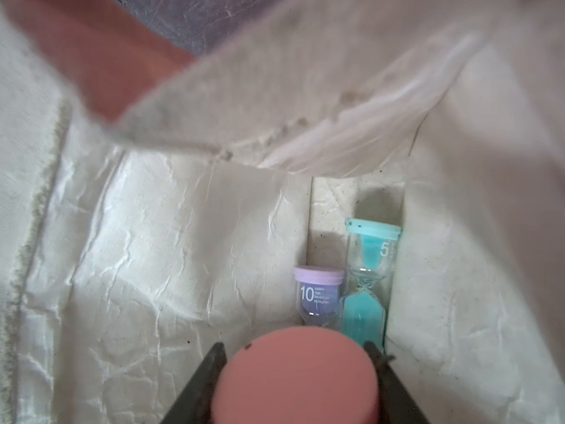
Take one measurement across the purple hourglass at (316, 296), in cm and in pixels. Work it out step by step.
Physical span ≈ 3.5 cm
Edges: (298, 295), (340, 298)
Apparent span = √((340 - 298)² + (298 - 295)²) = 42 px
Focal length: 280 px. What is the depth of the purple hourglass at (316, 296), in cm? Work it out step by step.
Distance from the camera = focal length × physical span / apparent span = 280 × 3.5 / 42 = 23.3 cm
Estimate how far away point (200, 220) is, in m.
0.164
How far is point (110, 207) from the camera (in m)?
0.130
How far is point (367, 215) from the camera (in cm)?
24.5
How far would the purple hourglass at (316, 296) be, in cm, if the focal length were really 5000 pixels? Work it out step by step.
Distance from the camera = focal length × physical span / apparent span = 5000 × 3.5 / 42 = 416.7 cm
